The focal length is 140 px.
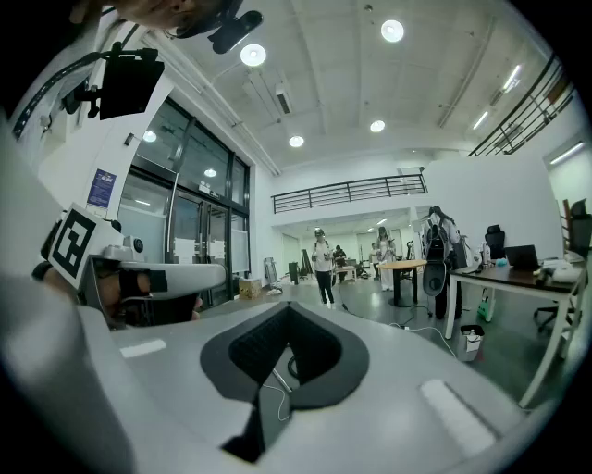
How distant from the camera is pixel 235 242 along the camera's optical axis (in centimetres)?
400.4

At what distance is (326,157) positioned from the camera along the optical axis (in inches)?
209.22

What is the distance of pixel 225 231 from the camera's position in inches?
141.48

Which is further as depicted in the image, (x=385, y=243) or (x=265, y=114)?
(x=265, y=114)

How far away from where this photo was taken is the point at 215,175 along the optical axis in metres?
3.381

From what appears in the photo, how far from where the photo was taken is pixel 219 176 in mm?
3553

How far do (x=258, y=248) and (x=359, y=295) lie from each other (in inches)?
132.41

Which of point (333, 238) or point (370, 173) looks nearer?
point (370, 173)

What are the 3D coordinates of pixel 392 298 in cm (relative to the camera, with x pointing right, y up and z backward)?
(214.3, -141.8, -249.2)

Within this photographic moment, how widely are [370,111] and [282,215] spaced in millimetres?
5387

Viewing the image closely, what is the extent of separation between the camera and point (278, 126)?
4373 millimetres

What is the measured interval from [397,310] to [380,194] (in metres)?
4.345

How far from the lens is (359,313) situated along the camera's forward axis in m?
2.142

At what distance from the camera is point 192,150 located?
8.541 ft

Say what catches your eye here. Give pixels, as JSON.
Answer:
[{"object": "desk", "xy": [518, 275]}, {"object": "small bin", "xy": [472, 341]}]

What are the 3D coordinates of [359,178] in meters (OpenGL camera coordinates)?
(2.651, 2.229, -5.126)

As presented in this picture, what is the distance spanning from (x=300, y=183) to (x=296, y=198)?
26.73 inches

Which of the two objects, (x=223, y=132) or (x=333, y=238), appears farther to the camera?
(x=333, y=238)
